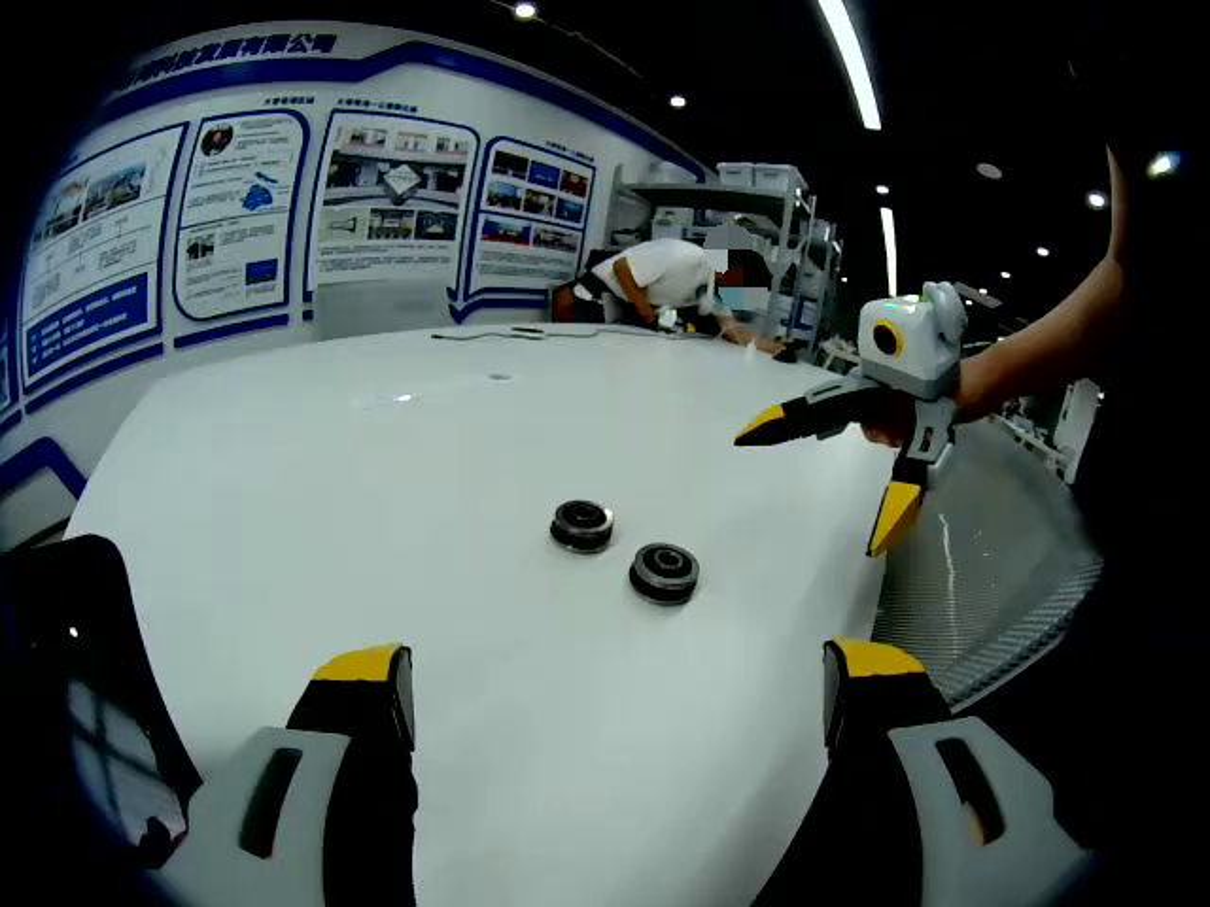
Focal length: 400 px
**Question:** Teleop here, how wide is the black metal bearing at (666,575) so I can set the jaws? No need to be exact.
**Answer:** Just about 0.04 meters.

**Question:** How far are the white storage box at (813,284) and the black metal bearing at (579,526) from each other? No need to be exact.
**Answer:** I get 3.81 meters.

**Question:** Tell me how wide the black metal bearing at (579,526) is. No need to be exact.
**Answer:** 0.04 meters

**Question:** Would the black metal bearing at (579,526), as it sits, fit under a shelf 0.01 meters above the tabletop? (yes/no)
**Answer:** no

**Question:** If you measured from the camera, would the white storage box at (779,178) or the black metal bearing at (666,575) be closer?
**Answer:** Looks like the black metal bearing.

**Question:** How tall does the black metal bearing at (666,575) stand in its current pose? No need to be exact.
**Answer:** I'd say 0.02 meters.

